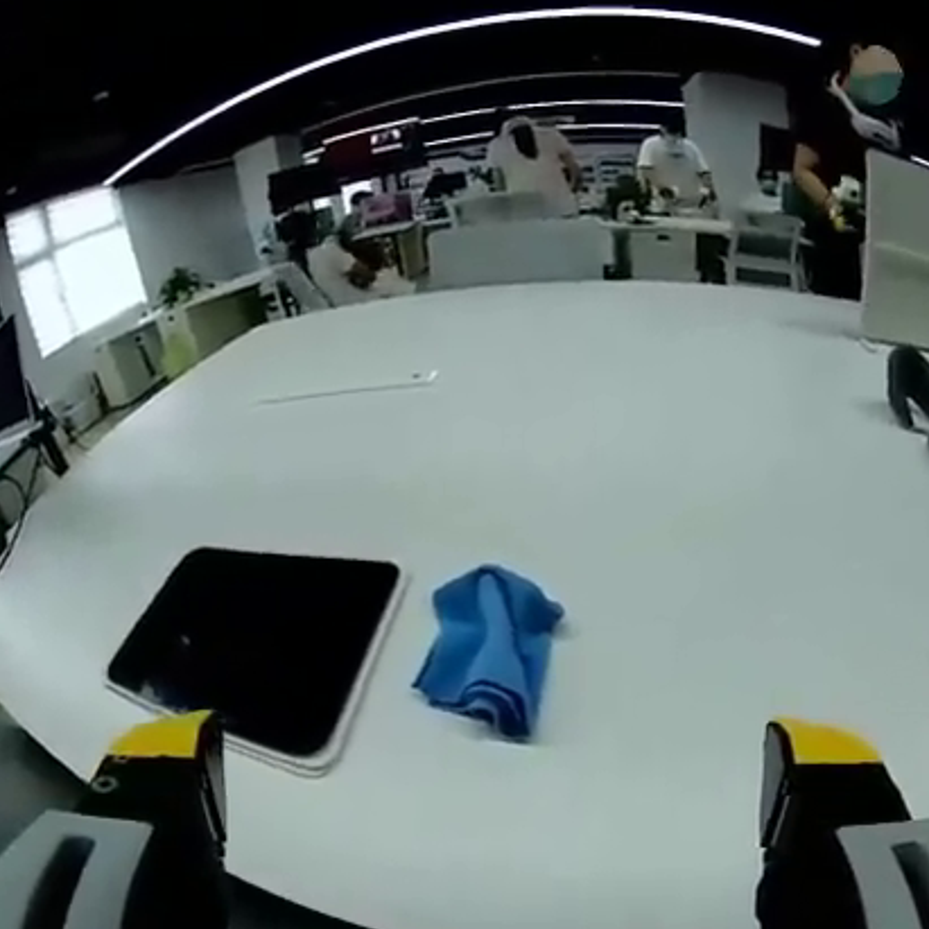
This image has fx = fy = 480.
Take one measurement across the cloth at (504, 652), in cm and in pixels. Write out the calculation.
True span ≈ 6.8 cm
Endpoints: (436, 637), (548, 663)
Span in pixels = √((548 - 436)² + (663 - 637)²) = 115 px
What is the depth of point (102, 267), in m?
3.195
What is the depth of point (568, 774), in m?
0.211
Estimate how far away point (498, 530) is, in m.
0.363
